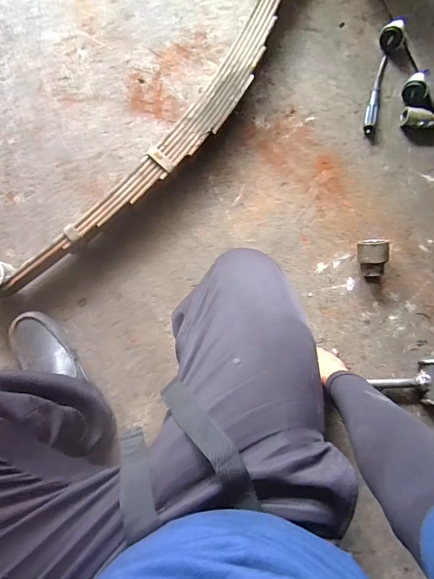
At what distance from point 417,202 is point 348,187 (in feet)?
0.577

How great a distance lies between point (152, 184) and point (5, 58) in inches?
17.75

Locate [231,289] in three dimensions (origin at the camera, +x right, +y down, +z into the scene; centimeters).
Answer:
(2.1, 0.0, 53.4)

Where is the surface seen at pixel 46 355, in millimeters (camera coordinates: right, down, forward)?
(-319, 123, 699)

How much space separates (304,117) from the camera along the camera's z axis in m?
0.860

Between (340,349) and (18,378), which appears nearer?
(18,378)

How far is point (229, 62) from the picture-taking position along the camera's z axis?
0.786 meters

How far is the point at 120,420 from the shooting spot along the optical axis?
76.7 cm

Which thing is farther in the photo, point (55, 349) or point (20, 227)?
point (20, 227)

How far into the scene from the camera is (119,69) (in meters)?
0.835

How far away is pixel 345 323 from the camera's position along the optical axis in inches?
32.66

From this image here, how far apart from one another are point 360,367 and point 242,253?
0.457 metres

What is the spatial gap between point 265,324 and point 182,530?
256 millimetres

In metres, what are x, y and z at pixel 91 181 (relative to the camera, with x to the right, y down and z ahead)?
(-0.271, -0.235, 0.809)

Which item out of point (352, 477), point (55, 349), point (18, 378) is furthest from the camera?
point (55, 349)

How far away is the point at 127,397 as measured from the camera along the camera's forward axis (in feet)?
2.488

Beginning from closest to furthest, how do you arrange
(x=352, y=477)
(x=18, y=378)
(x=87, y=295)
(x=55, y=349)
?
(x=352, y=477) → (x=18, y=378) → (x=55, y=349) → (x=87, y=295)

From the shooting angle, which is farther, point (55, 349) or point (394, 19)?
point (394, 19)

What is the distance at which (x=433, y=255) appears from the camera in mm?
866

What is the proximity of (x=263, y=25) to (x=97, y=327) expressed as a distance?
0.730m

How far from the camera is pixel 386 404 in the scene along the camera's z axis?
484 mm

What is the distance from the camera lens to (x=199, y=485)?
39.6cm

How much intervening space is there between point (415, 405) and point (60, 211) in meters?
0.887
